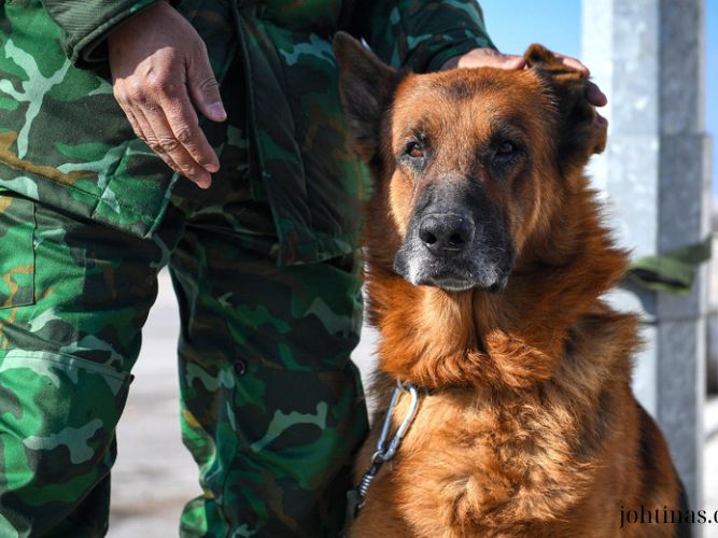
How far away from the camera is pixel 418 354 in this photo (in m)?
2.51

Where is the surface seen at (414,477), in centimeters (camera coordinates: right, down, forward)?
(14, 54, 231)

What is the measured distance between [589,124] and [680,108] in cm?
95

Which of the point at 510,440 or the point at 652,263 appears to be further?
the point at 652,263

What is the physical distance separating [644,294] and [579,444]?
134 centimetres

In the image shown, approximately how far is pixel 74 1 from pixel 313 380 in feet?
3.81

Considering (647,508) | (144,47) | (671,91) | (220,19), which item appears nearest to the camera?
(144,47)

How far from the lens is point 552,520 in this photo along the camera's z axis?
2.19 meters

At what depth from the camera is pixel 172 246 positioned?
2083 mm

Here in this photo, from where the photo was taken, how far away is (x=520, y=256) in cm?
255

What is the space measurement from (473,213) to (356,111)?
0.54 m

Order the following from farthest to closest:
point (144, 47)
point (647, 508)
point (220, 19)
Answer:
point (647, 508) > point (220, 19) > point (144, 47)

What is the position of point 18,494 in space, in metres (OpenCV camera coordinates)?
(-0.69, 0.46, 1.80)

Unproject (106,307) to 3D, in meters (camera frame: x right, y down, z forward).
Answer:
(-0.55, 0.08, 1.91)

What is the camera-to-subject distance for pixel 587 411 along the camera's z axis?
2.40 metres

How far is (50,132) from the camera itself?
1.88m

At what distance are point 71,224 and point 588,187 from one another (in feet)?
5.09

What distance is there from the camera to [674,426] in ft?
11.8

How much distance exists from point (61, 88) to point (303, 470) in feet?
3.86

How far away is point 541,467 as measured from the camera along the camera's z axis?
2.26 metres

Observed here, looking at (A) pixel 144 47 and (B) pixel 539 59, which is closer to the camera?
(A) pixel 144 47

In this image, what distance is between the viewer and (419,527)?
7.38ft
